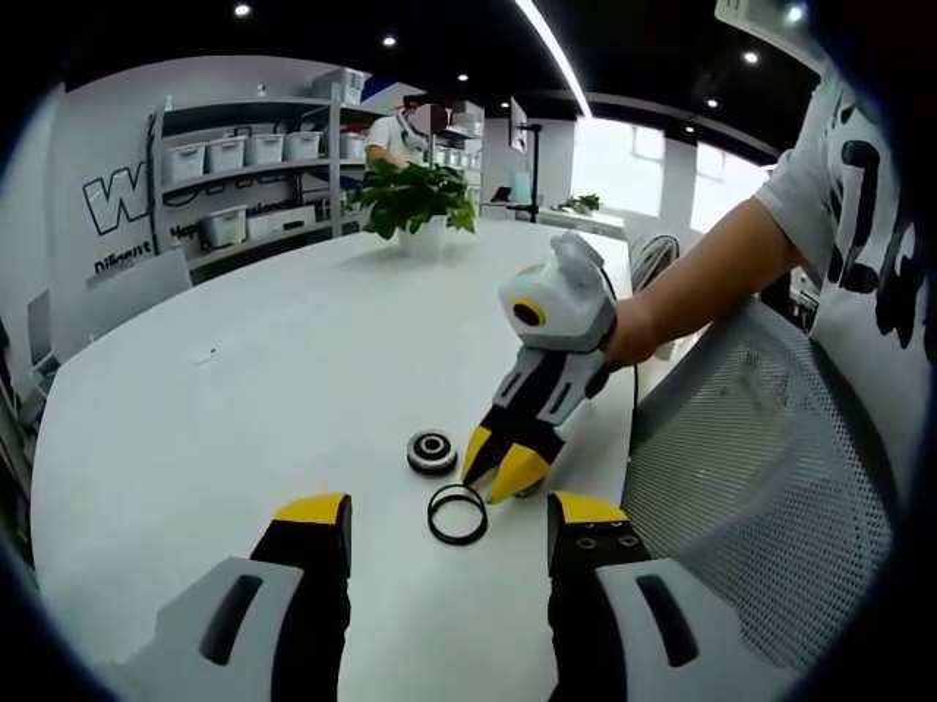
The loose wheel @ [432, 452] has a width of 1.7 inches.
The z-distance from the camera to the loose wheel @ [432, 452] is 9.6 inches.
